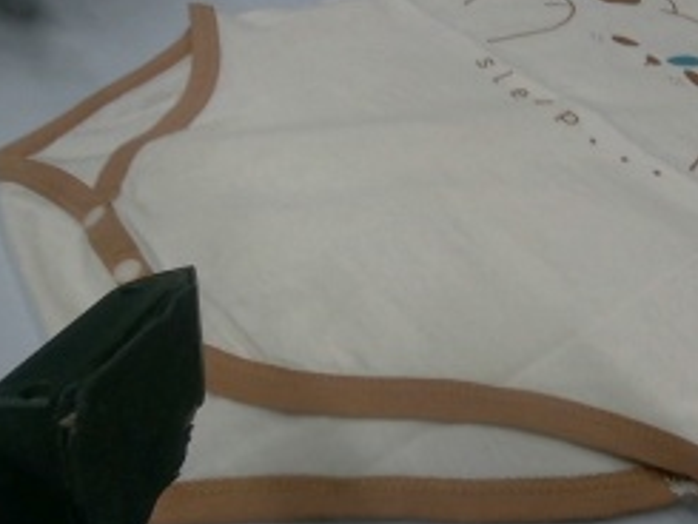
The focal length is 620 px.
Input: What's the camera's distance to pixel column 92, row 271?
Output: 8.1 inches
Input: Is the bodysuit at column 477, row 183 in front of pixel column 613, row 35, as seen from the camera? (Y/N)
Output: Y
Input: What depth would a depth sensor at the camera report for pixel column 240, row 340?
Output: 7.2 inches
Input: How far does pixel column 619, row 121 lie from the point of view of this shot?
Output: 9.8 inches
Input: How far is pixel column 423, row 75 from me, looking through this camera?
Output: 11.0 inches
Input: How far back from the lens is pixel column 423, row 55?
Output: 11.5 inches
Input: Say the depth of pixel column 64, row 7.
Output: 13.5 inches
